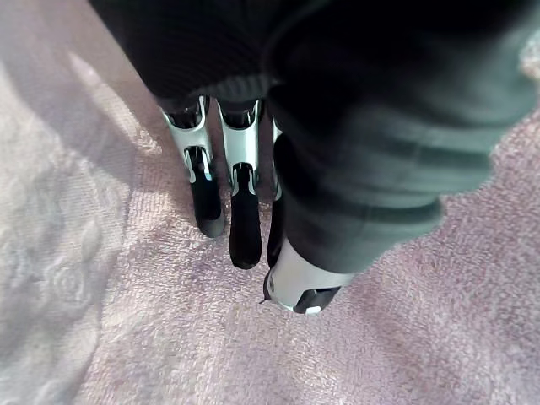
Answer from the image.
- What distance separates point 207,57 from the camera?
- 67 mm.
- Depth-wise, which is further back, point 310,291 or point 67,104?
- Point 67,104.
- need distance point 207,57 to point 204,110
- 59 mm.
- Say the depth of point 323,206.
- 63 mm.
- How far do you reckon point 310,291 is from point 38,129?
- 155 mm.
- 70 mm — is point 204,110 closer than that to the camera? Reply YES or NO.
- NO.
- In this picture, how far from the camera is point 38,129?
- 129 mm.
